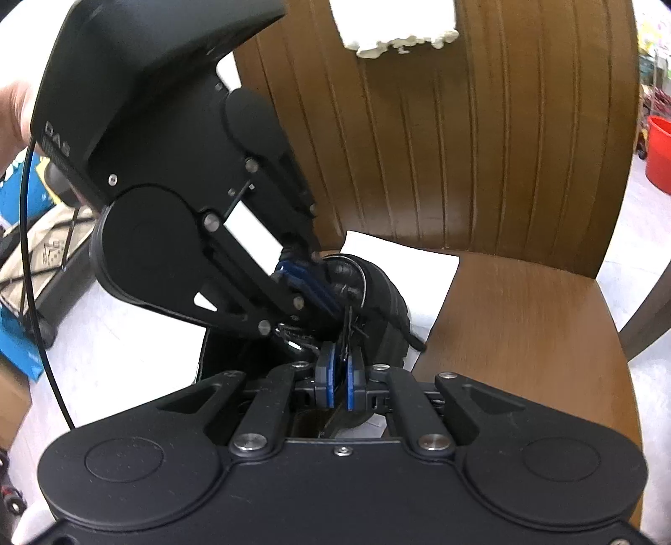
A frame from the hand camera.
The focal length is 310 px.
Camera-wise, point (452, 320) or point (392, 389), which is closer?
point (392, 389)

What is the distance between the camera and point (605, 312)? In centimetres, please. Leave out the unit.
21.8

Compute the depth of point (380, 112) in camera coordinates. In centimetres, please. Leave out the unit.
25.0

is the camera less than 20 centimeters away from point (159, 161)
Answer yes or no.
yes

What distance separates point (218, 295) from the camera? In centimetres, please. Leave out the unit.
12.3

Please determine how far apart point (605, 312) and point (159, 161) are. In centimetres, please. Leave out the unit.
35.0

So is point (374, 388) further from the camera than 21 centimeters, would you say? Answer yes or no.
no

